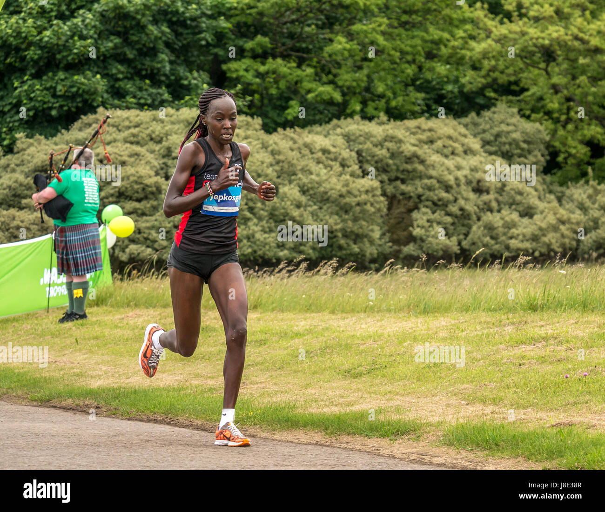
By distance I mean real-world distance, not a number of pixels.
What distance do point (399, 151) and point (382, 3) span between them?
7.55 metres

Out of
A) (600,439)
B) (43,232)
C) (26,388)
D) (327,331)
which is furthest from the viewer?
(43,232)

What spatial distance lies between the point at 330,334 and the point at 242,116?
43.3 ft

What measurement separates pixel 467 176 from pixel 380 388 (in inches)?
698

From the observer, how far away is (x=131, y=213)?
19156 millimetres

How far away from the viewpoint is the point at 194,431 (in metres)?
6.46

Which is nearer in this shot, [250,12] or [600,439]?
[600,439]

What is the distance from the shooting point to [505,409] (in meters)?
6.92

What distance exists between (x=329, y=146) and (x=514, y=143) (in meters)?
7.63

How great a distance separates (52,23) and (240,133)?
6.08m

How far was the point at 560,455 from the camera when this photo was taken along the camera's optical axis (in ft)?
17.7

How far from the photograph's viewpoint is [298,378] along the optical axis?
28.7 feet

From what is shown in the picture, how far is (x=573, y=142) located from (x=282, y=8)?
11.0m

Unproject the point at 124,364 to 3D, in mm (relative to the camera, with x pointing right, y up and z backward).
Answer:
(-2175, -1322, -9906)

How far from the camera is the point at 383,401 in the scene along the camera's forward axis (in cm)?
761

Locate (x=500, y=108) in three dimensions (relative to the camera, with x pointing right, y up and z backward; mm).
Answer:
(6926, 5148, -28359)

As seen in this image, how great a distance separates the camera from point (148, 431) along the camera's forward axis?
6.40 metres

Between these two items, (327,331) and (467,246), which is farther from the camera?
(467,246)

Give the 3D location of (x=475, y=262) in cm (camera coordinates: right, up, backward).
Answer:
(514, -21, -2414)

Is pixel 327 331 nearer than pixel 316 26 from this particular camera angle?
Yes

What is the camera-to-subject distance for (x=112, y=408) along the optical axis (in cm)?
758

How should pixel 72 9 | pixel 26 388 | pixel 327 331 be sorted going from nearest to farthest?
pixel 26 388 < pixel 327 331 < pixel 72 9

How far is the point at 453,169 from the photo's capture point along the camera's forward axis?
79.8 ft
